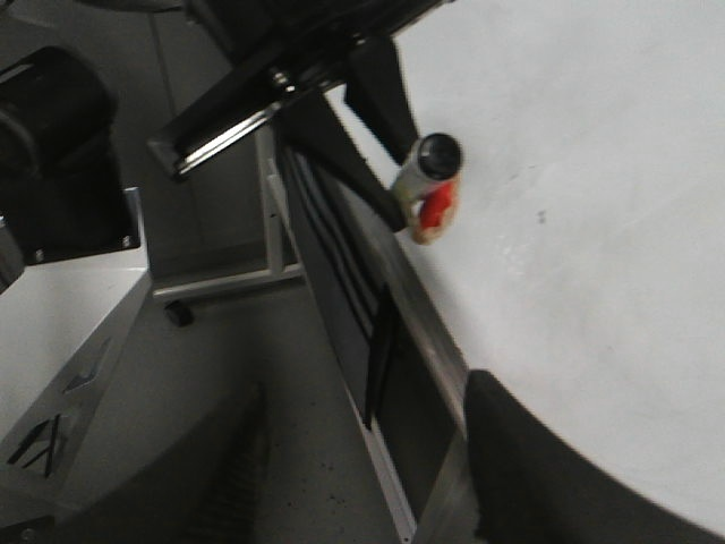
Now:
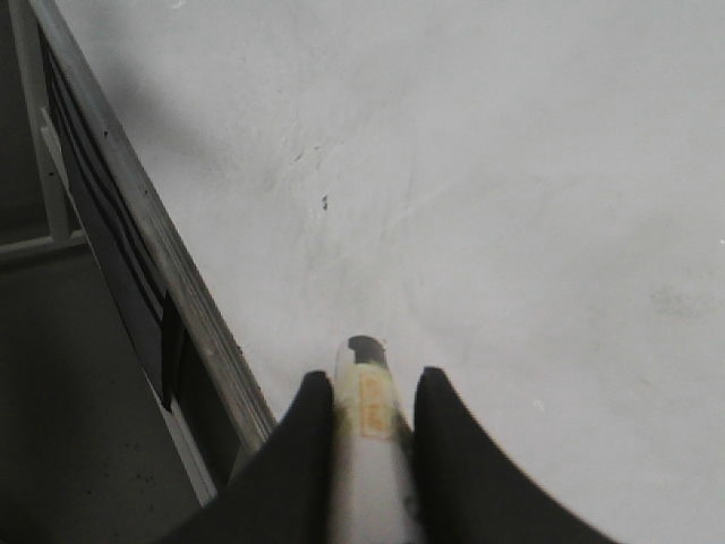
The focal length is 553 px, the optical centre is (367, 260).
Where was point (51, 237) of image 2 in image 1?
[269, 270]
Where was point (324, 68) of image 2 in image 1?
[541, 94]
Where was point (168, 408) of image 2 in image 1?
[368, 426]
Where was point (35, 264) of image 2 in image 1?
[255, 295]
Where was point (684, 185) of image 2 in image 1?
out of view
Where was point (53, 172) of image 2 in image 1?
[275, 214]
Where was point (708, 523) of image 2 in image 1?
out of view
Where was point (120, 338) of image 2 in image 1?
[319, 364]
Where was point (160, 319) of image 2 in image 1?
[369, 336]
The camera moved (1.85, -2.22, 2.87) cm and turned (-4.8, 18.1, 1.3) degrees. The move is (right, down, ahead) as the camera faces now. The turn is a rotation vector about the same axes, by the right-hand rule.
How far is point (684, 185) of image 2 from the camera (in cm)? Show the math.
Same point in image 1: out of view, so can't triangulate
Estimated depth ~ 23.1 cm
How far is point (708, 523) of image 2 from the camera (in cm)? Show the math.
Same point in image 1: out of view, so can't triangulate
Estimated depth ~ 19.9 cm
